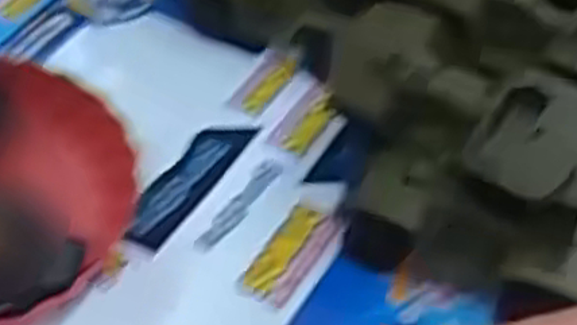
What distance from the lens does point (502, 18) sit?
67.0 centimetres

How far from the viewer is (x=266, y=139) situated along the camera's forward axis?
0.739 metres

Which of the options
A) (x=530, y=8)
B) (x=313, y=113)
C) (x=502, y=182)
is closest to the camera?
(x=502, y=182)

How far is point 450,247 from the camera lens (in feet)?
2.121

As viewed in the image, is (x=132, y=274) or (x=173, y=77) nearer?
(x=132, y=274)

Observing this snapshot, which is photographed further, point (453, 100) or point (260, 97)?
point (260, 97)

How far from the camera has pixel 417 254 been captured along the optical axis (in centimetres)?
65.4

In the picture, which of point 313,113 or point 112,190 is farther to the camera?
point 313,113

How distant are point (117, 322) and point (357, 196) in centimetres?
18.4

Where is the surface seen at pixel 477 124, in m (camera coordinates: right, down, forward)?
(0.118, -0.024, 0.611)

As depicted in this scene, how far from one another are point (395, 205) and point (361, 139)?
8.4 cm

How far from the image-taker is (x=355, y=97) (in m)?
0.630

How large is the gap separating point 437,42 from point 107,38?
0.293 metres

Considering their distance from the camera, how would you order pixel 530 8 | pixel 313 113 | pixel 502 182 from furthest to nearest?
1. pixel 313 113
2. pixel 530 8
3. pixel 502 182

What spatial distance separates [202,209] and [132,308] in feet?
0.315

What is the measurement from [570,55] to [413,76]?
0.345ft

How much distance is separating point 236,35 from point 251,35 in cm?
1.5

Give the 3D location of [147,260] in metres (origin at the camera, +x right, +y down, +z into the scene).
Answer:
(-0.098, 0.068, 0.658)

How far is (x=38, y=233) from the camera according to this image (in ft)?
2.080

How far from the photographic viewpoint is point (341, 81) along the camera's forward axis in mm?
633

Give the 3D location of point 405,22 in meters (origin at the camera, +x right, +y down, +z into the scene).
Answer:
(0.079, -0.096, 0.659)

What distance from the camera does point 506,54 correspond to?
678 mm

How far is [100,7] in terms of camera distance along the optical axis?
0.828m
